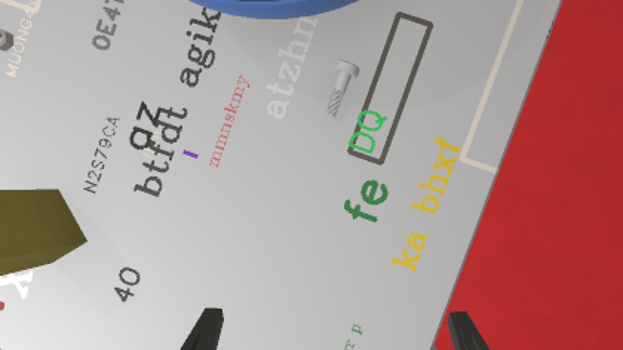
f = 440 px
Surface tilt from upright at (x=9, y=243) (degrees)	0
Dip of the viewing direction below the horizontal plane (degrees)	82
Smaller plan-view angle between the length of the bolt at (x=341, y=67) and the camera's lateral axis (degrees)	69
